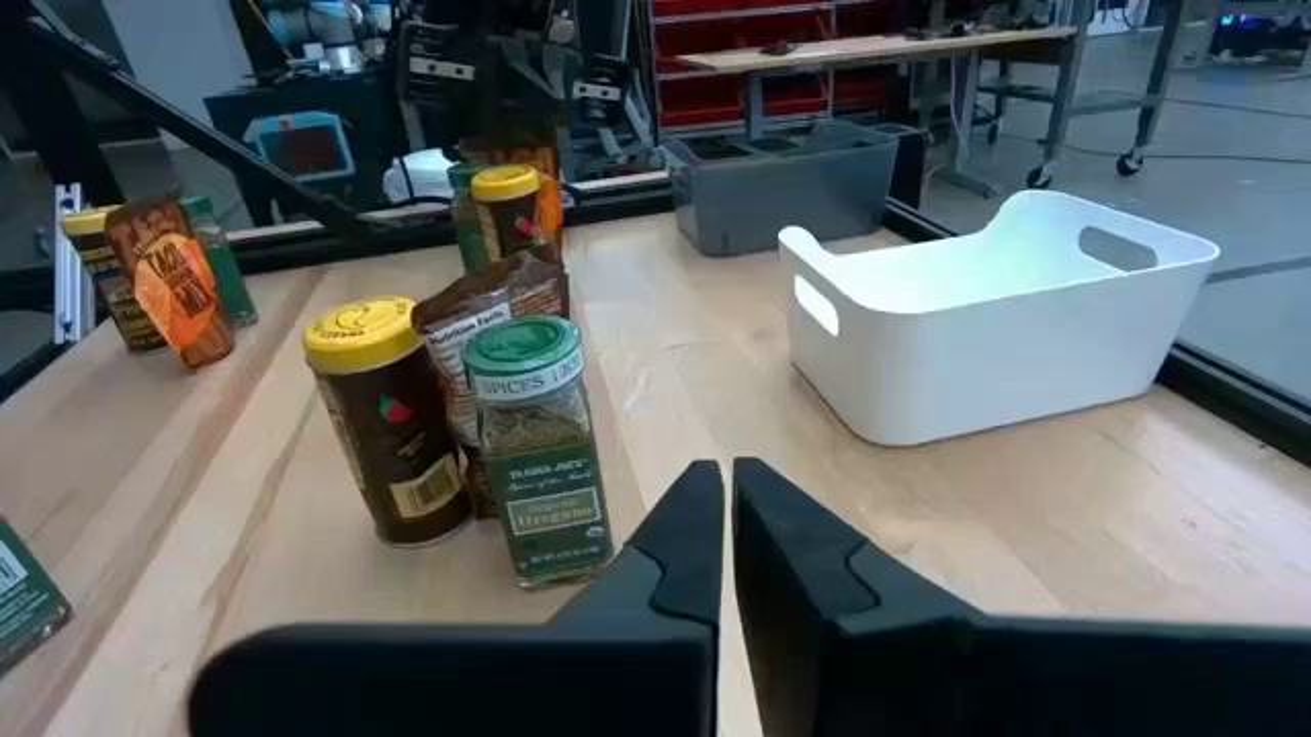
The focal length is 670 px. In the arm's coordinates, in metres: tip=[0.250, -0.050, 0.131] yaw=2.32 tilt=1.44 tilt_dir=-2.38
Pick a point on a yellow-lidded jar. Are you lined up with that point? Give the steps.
Yellow-lidded jar: at (365, 355)
Where the gripper would land if it went straight down: below the image
Error right in the image: about -0.130 m
Error up in the image: about 0.142 m
Image right, in the arm's axes = (cos(yaw), sin(yaw)) = (cos(2.32), sin(2.32)) = (-0.681, 0.732)
Image up, in the arm's axes = (-sin(yaw), cos(yaw)) = (-0.732, -0.681)
Move = error right * image right + error up * image up = -0.130 * (-0.681, 0.732) + 0.142 * (-0.732, -0.681) = (-0.015, -0.192) m
Goal = tip + move = (0.250, -0.050) + (-0.015, -0.192) = (0.235, -0.242) m
Length of the move = sqrt((-0.015)^2 + (-0.192)^2) = 0.193 m
Lined up (within 0.02 m)? 0.193 >= 0.02, so no
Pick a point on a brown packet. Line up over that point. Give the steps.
Brown packet: at (517, 287)
Where the gripper would land if it went straight down: below the image
Error right in the image: about -0.075 m
Error up in the image: about 0.179 m
Image right, in the arm's axes = (cos(yaw), sin(yaw)) = (cos(2.32), sin(2.32)) = (-0.681, 0.732)
Image up, in the arm's axes = (-sin(yaw), cos(yaw)) = (-0.732, -0.681)
Move = error right * image right + error up * image up = -0.075 * (-0.681, 0.732) + 0.179 * (-0.732, -0.681) = (-0.080, -0.177) m
Goal = tip + move = (0.250, -0.050) + (-0.080, -0.177) = (0.170, -0.227) m
Length of the move = sqrt((-0.080)^2 + (-0.177)^2) = 0.194 m
Lined up before the move (within 0.02 m)? 0.194 >= 0.02, so no
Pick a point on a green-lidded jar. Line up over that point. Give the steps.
Green-lidded jar: at (525, 355)
Where the gripper would land if it went straight down: below the image
Error right in the image: about -0.062 m
Error up in the image: about 0.122 m
Image right, in the arm's axes = (cos(yaw), sin(yaw)) = (cos(2.32), sin(2.32)) = (-0.681, 0.732)
Image up, in the arm's axes = (-sin(yaw), cos(yaw)) = (-0.732, -0.681)
Move = error right * image right + error up * image up = -0.062 * (-0.681, 0.732) + 0.122 * (-0.732, -0.681) = (-0.047, -0.128) m
Goal = tip + move = (0.250, -0.050) + (-0.047, -0.128) = (0.203, -0.178) m
Length of the move = sqrt((-0.047)^2 + (-0.128)^2) = 0.136 m
Lined up before the move (within 0.02 m)? 0.136 >= 0.02, so no
